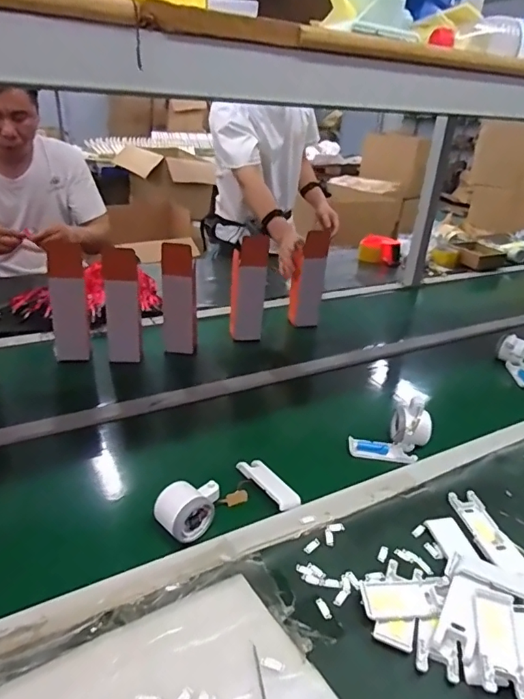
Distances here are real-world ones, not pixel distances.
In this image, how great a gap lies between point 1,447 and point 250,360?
1.760ft

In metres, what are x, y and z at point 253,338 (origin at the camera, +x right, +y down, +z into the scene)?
(-0.019, -0.025, 1.112)

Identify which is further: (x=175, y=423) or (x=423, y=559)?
(x=175, y=423)

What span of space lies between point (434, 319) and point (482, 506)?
3.124 feet

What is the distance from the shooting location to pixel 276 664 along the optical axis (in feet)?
1.52

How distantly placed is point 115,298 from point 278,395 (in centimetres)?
36.9

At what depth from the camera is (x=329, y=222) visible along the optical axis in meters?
1.65

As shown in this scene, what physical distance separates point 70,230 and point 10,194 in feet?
0.86

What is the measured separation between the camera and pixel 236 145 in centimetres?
137.5

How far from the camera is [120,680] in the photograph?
1.460ft

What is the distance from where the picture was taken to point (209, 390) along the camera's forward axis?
92.5 cm

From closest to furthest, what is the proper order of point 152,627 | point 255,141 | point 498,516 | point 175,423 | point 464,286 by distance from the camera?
point 152,627 → point 498,516 → point 175,423 → point 255,141 → point 464,286

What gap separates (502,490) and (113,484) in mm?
606

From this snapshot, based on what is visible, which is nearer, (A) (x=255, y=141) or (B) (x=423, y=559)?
(B) (x=423, y=559)

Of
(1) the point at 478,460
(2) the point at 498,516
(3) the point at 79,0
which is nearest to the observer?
(3) the point at 79,0

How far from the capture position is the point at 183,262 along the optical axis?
3.149 ft

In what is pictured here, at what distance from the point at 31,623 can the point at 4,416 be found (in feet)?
1.47

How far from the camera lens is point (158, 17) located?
34.8cm

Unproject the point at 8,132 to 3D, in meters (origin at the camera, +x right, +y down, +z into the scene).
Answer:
(-0.684, -0.587, 1.316)

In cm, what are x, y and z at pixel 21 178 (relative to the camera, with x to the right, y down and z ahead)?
(-70.9, -50.5, 143.7)

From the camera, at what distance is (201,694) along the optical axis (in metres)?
0.44

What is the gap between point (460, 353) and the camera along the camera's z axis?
116.6 cm

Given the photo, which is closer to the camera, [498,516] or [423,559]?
[423,559]
